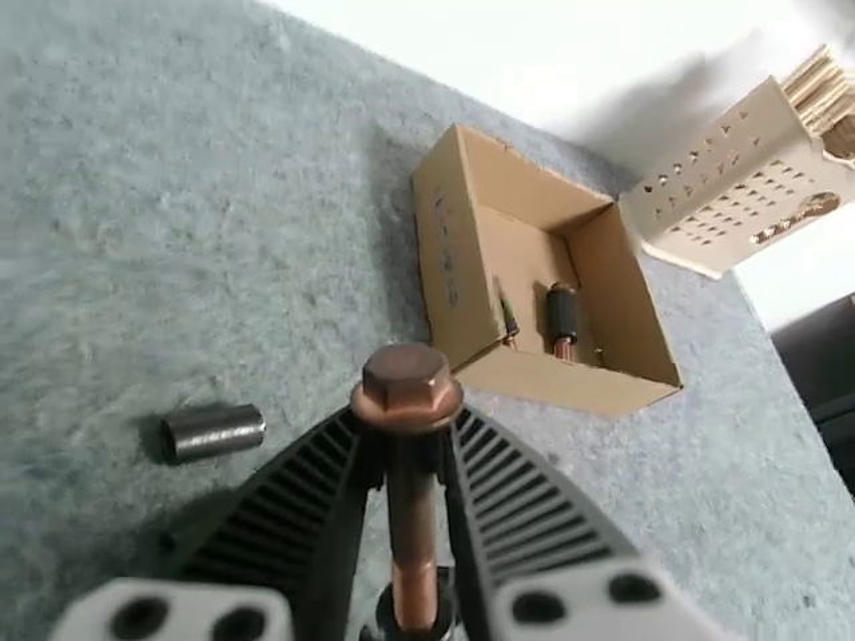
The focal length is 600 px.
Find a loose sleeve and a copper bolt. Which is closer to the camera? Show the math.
Loose sleeve: pixel (215, 430), depth ≈ 22.1 cm
Copper bolt: pixel (408, 387), depth ≈ 11.1 cm
Depths: 11.1 < 22.1
Closer: copper bolt
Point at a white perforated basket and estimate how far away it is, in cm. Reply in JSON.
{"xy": [748, 180], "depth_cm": 48.9}
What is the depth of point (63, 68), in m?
0.276
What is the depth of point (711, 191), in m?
0.508
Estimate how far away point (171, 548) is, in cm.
20.6
